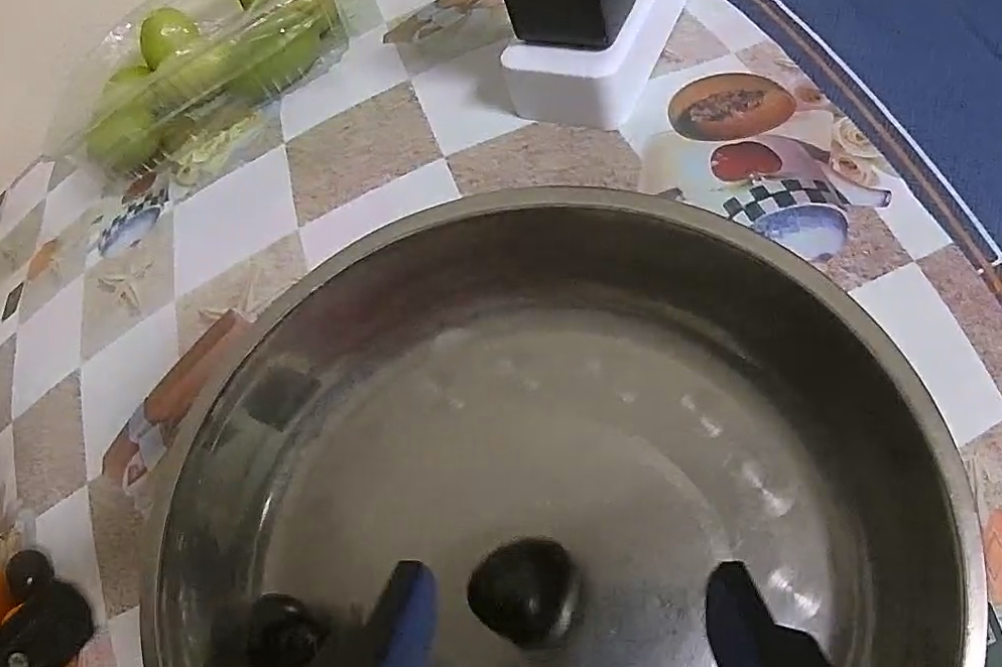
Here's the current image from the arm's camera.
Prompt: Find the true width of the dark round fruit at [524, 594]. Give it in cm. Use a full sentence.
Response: Edge to edge, the dark round fruit at [524, 594] spans 2.8 centimeters.

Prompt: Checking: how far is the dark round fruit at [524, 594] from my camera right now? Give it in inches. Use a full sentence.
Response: The range from the camera to the dark round fruit at [524, 594] is 5.7 inches.

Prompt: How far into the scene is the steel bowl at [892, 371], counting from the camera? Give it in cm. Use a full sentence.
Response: The distance between the lens and the steel bowl at [892, 371] is 14.1 centimeters.

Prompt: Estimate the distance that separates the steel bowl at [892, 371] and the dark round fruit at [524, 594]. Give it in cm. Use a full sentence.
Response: The Euclidean distance from the steel bowl at [892, 371] to the dark round fruit at [524, 594] measures 10.8 centimeters.

